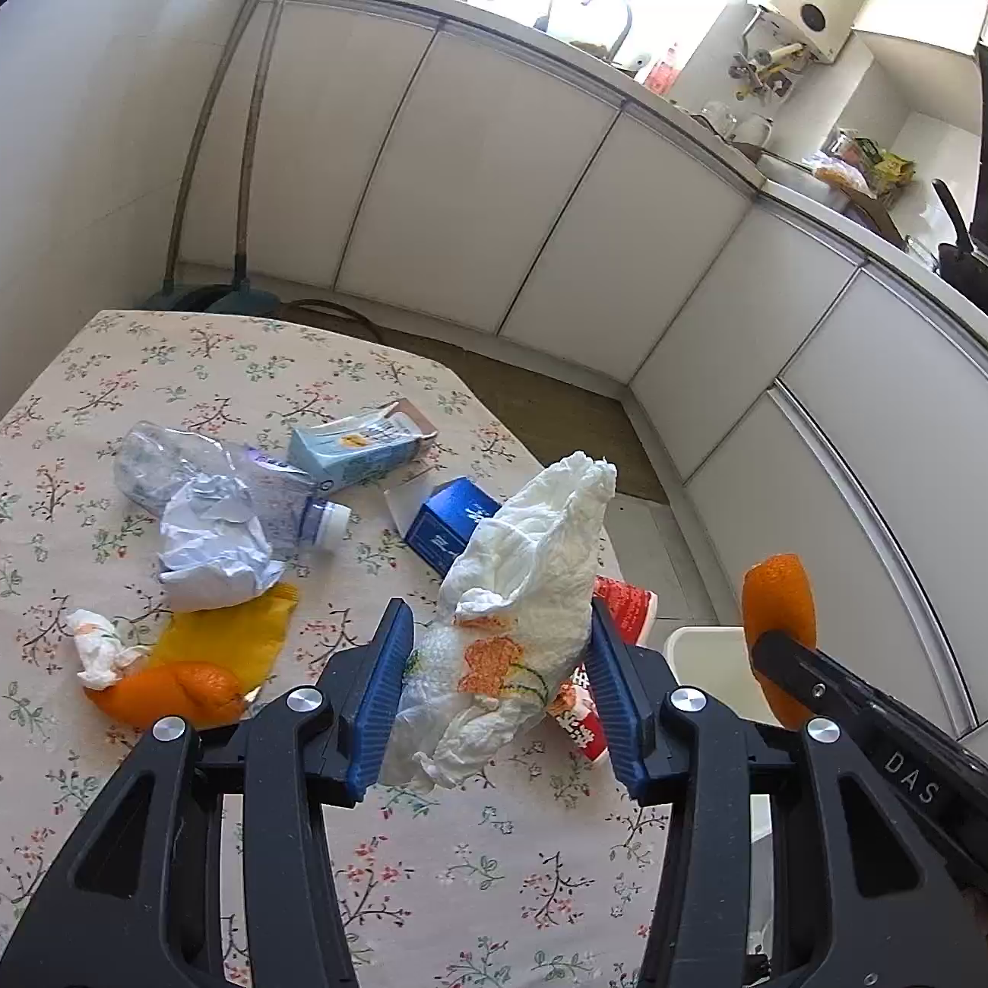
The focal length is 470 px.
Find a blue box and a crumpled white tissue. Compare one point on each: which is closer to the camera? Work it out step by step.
Blue box: pixel (450, 517), depth ≈ 33.6 cm
Crumpled white tissue: pixel (530, 577), depth ≈ 10.5 cm
Depths: 10.5 < 33.6
Closer: crumpled white tissue
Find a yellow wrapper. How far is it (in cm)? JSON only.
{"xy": [233, 634], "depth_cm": 23.8}
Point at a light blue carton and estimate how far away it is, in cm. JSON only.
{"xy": [355, 449], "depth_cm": 34.0}
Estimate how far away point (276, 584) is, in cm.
27.5
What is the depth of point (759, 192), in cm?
80.9
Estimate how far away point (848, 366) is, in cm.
62.7
